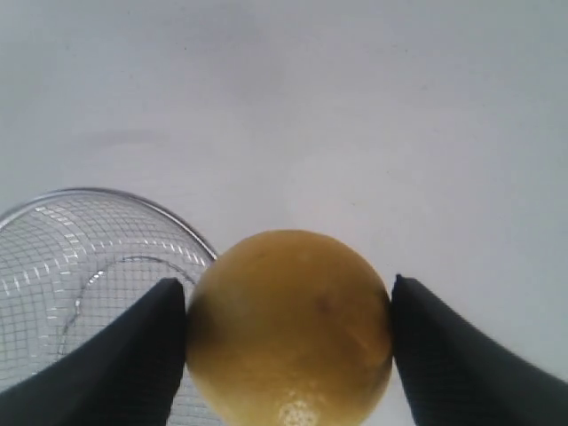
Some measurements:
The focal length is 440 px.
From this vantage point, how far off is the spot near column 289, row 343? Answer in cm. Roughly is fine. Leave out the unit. 10
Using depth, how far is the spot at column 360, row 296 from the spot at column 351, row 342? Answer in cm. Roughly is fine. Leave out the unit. 1
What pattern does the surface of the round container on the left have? It has a fine metallic mesh pattern, like a wire grid.
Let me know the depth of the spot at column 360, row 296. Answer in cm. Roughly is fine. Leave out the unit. 11
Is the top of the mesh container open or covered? Open
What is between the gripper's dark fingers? A rounded orange-yellow object
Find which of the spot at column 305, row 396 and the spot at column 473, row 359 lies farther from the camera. spot at column 305, row 396
